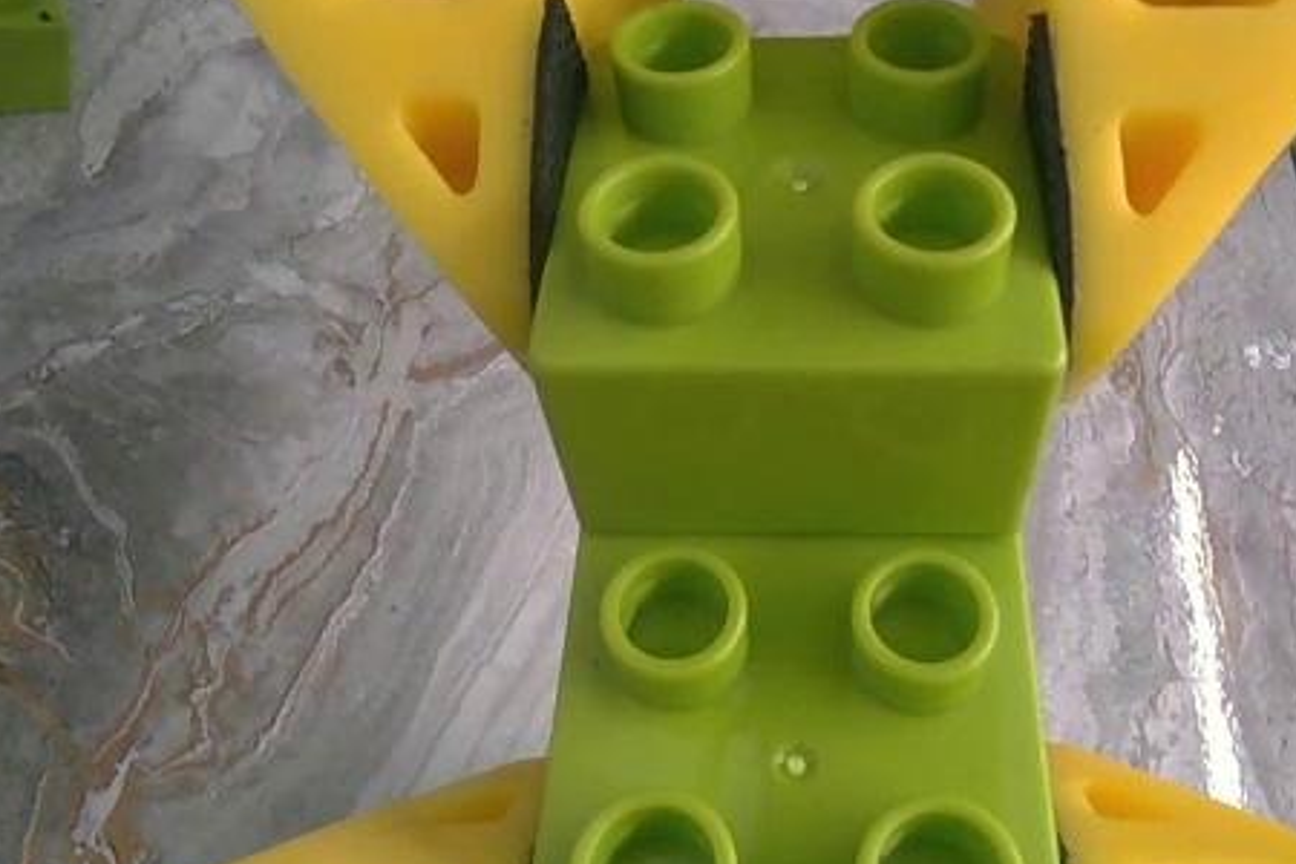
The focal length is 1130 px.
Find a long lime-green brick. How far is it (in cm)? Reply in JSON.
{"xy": [796, 410], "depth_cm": 6.8}
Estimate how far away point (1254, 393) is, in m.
0.30
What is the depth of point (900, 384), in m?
0.07
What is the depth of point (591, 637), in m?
0.07
